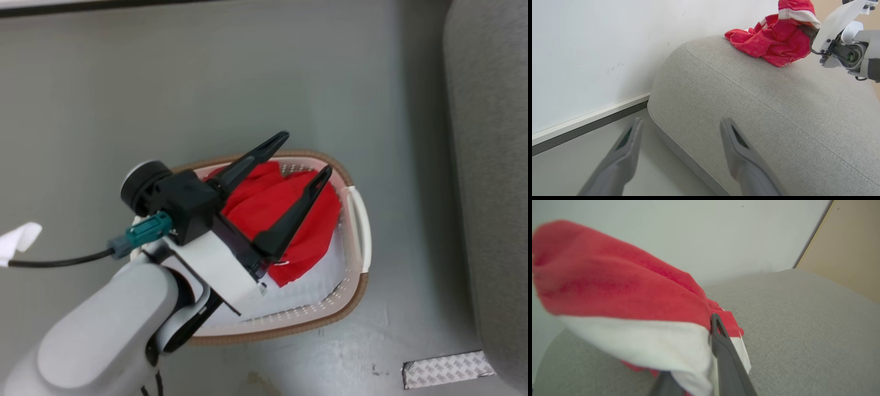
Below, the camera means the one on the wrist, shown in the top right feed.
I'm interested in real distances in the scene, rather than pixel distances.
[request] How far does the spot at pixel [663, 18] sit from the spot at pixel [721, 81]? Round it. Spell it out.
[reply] twenty-seven centimetres
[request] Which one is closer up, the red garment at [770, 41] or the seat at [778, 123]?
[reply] the seat
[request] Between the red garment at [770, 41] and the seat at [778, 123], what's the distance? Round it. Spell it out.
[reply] eighteen centimetres
